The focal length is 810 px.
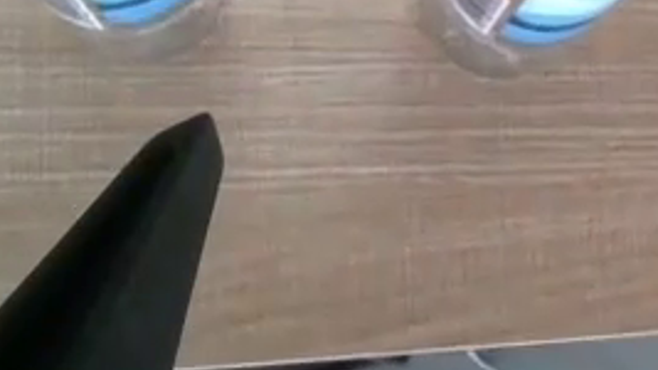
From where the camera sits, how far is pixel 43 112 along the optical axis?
287 millimetres

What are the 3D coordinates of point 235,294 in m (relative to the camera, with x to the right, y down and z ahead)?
(-0.030, 0.037, 0.282)

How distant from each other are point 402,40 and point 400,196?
0.191 feet

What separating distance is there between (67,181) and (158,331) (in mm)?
195

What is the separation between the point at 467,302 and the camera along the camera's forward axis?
0.934ft

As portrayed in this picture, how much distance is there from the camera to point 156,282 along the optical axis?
101 mm

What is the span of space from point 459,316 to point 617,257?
6.4 centimetres

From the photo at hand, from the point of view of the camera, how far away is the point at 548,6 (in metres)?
0.215

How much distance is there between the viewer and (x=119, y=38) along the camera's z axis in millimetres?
261

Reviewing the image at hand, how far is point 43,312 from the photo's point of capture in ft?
0.289

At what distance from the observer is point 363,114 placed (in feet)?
0.959

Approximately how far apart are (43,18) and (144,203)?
8.24 inches

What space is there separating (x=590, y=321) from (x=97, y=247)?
8.97 inches

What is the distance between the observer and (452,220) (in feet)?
0.946

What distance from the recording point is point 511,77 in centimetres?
29.2

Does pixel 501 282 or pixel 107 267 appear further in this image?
pixel 501 282

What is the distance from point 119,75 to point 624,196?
7.33 inches

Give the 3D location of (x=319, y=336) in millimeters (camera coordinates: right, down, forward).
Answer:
(-2, 52, 282)

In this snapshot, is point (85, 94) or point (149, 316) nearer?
point (149, 316)

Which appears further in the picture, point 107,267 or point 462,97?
point 462,97

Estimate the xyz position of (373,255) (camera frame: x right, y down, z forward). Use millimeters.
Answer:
(17, 25, 286)
